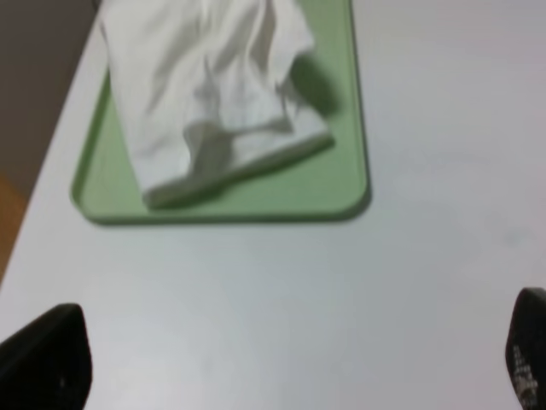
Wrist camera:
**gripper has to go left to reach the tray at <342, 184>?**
No.

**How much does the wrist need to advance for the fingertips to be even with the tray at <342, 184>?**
About 26.1 centimeters along the axis.

